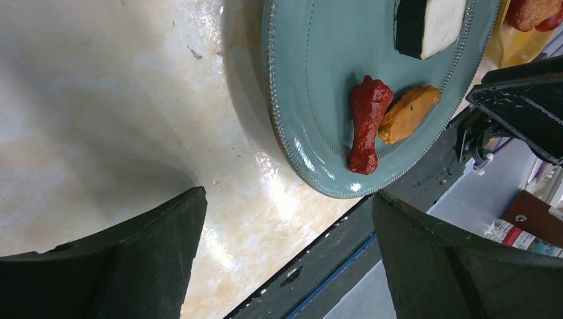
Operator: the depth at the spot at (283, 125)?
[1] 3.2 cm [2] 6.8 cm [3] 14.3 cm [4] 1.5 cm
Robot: 3
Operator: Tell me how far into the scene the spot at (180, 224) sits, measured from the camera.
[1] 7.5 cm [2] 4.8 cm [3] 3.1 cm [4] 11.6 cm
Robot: 4
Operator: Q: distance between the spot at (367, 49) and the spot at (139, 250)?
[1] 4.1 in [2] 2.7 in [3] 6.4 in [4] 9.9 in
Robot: 3
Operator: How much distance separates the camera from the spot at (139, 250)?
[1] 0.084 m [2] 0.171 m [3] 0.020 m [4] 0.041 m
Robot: 1
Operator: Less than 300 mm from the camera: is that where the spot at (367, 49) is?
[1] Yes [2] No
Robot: 1
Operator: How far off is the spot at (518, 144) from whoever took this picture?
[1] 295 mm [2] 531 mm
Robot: 2
